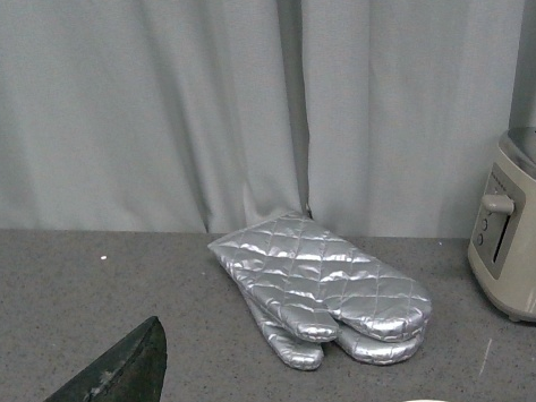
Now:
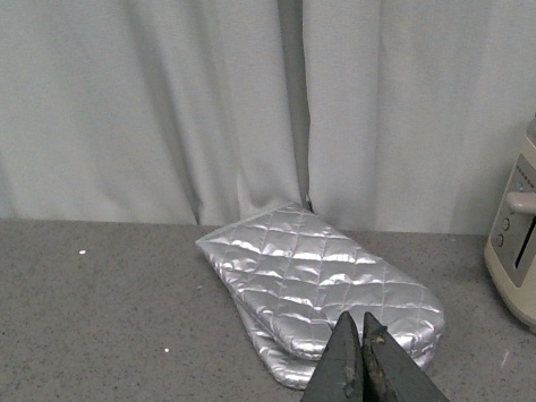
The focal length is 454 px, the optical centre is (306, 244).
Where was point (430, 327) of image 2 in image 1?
[418, 313]
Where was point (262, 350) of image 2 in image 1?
[271, 337]
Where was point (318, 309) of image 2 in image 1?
[320, 301]
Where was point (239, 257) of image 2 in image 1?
[248, 258]
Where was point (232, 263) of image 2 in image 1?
[242, 263]
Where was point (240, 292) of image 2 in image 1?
[250, 288]
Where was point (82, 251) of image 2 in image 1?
[103, 257]
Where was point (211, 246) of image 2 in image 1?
[222, 249]
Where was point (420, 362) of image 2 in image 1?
[411, 345]
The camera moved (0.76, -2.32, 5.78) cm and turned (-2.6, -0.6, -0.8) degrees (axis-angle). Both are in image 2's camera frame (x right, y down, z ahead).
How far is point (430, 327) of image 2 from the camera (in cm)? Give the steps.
Same point in image 1: (418, 313)
Lens distortion: small
Corrected for the turn = (418, 313) rotated by (2.6, 0.6, 0.8) degrees = (422, 294)
Parallax in y = 294 − 327 = -33 px
Pixels from centre = 294 − 244 = 50 px
Depth = (focal length × move down − pixels from centre × move ahead) / parallax = (454 × (-2.32) − 50 × 5.78) / (-33) = (-1053.28 − 289) / (-33) = -1342.28 / (-33) = 40.7 cm
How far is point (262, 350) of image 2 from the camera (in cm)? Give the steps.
Same point in image 1: (271, 337)
Lens distortion: small
Corrected for the turn = (271, 337) rotated by (2.6, 0.6, 0.8) degrees = (275, 315)
Parallax in y = 315 − 350 = -35 px
Pixels from centre = 315 − 244 = 71 px
Depth = (focal length × move down − pixels from centre × move ahead) / parallax = (454 × (-2.32) − 71 × 5.78) / (-35) = (-1053.28 − 410.38) / (-35) = -1463.66 / (-35) = 41.8 cm
